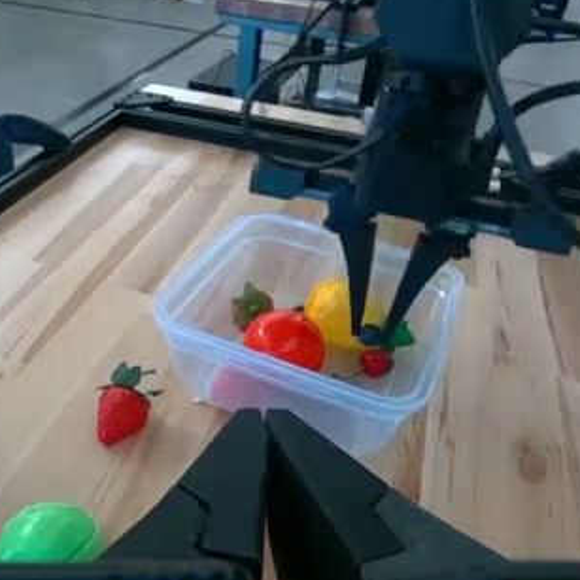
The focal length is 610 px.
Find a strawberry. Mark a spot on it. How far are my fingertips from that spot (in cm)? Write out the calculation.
Where the fingertips would meet: at (275, 441), depth ~ 11.0 cm
Strawberry: at (121, 407), depth ~ 36.5 cm
Ahead = object depth - fingertip depth = 36.5 - 11.0 = 25.5 cm
Right of the fingertips ~ -6.8 cm
Down from the fingertips ~ 2.4 cm
Total distance = sqrt(ahead**2 + right**2 + down**2) = sqrt(25.5**2 + (-6.8)**2 + 2.4**2) = 26.5 cm
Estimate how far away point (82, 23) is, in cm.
476.1
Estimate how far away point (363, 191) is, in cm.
34.4
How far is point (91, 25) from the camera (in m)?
4.725
